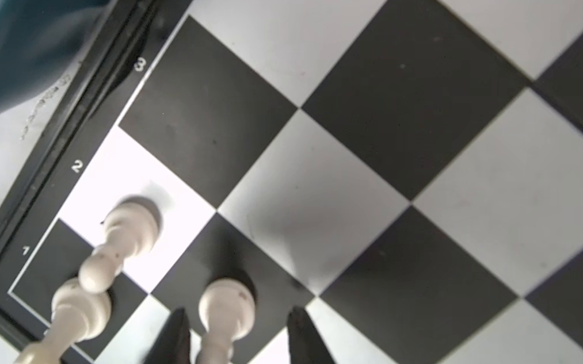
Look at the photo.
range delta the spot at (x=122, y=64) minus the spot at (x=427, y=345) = -0.027 m.
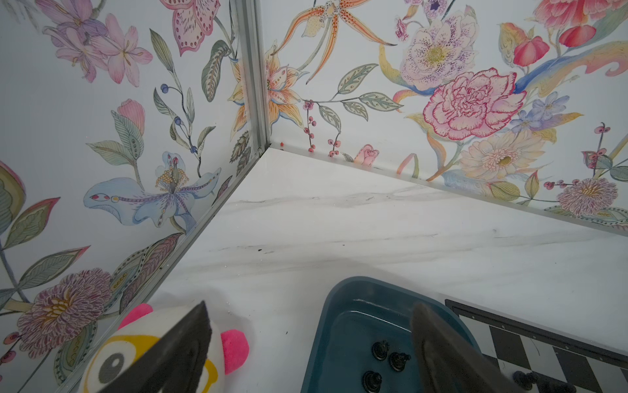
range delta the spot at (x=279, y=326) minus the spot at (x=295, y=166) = -0.231 m.
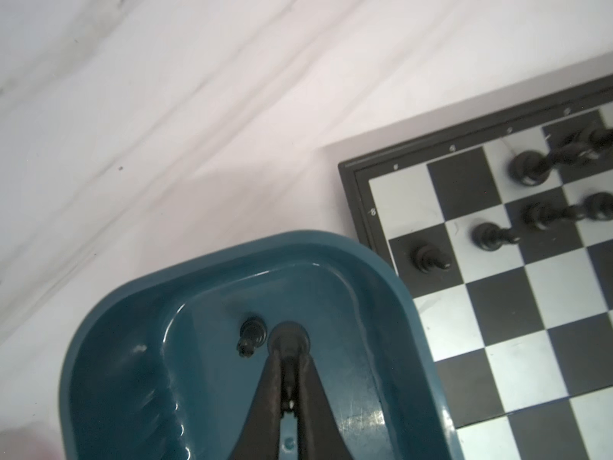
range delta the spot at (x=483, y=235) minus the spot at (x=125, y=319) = 0.025 m.
